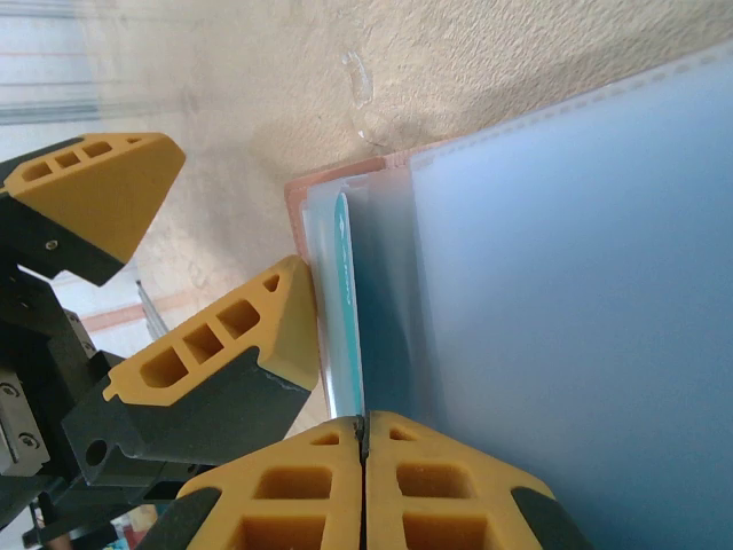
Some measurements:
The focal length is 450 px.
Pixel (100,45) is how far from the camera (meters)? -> The camera sees pixel (100,45) at a depth of 0.408 m.
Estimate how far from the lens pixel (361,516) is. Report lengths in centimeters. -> From where the picture was taken, pixel (361,516) is about 6.4 cm away.
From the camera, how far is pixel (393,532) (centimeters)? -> The estimated depth of pixel (393,532) from the camera is 5.4 cm.
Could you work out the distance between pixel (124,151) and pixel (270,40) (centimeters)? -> distance from pixel (124,151) to pixel (270,40) is roughly 8.6 cm
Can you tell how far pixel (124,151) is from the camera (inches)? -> From the viewpoint of this photo, pixel (124,151) is 7.3 in away.
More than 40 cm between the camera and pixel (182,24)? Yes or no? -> No.
